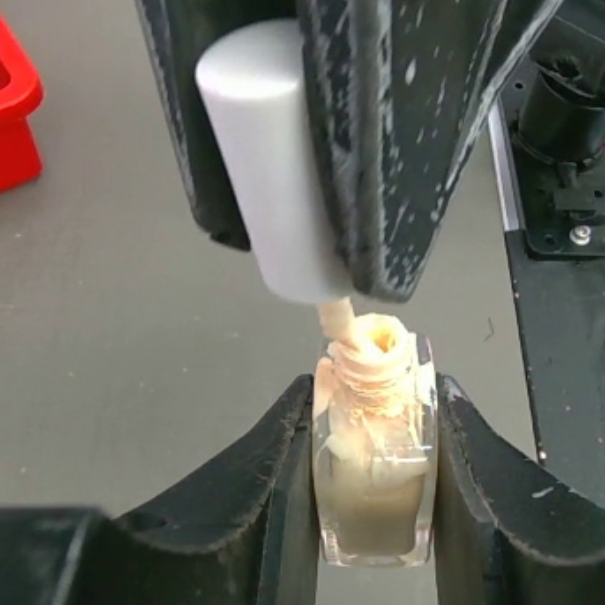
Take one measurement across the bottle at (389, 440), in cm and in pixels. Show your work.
Actual span ≈ 1.9 cm
Edges: (314, 440), (434, 440)
Apparent span = 434 − 314 = 120 px
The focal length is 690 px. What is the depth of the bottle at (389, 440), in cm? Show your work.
Distance = focal length × actual span / apparent span = 690 × 1.9 / 120 = 10.9 cm
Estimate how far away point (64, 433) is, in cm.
35.7
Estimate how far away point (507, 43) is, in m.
0.083
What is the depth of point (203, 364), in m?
0.385
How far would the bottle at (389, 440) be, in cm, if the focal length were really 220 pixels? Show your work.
Distance = focal length × actual span / apparent span = 220 × 1.9 / 120 = 3.5 cm
